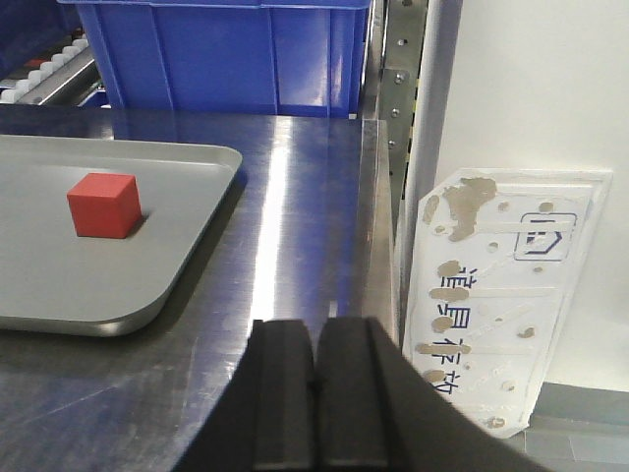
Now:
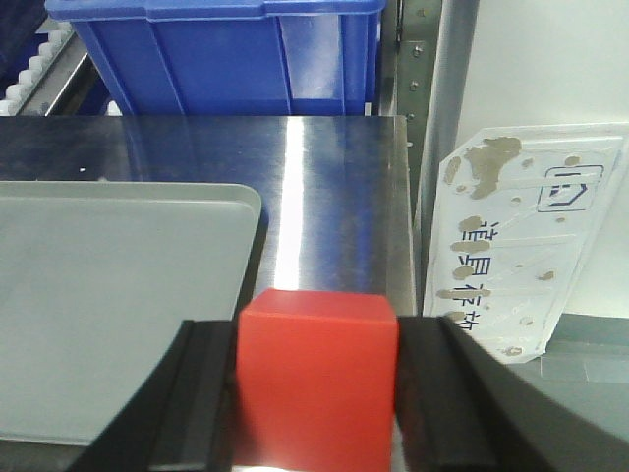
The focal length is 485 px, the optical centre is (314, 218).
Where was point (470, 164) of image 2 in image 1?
[448, 204]
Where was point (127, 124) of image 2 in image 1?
[115, 113]
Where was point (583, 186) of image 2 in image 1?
[558, 234]
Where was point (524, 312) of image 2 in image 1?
[505, 375]
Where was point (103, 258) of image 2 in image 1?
hidden
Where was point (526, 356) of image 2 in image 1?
[509, 429]
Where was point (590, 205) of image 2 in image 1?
[565, 255]
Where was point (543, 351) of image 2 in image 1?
[526, 424]
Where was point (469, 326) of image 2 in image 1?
[449, 389]
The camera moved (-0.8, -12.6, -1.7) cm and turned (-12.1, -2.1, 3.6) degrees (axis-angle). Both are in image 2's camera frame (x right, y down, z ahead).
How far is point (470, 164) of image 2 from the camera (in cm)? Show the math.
Same point in image 1: (448, 204)
Lens distortion: small
With the camera's turn undone = (448, 204) rotated by (12.1, 2.1, -3.6) degrees = (467, 89)
Disparity in y = 89 - 164 = -75 px
Pixels from centre = 89 - 218 = -129 px
Depth = (focal length · move down - pixels from centre · move ahead) / disparity = (485 · (-12.6) - (-129) · (-1.7)) / (-75) = (-6111 - 219.3) / (-75) = -6330.3 / (-75) = 84.4 cm
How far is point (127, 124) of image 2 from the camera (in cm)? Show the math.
Same point in image 1: (115, 113)
Lens distortion: small
With the camera's turn undone = (115, 113) rotated by (12.1, 2.1, -3.6) degrees = (113, 15)
Disparity in y = 15 - 124 = -109 px
Pixels from centre = 15 - 218 = -203 px
Depth = (focal length · move down - pixels from centre · move ahead) / disparity = (485 · (-12.6) - (-203) · (-1.7)) / (-109) = (-6111 - 345.1) / (-109) = -6456.1 / (-109) = 59.2 cm
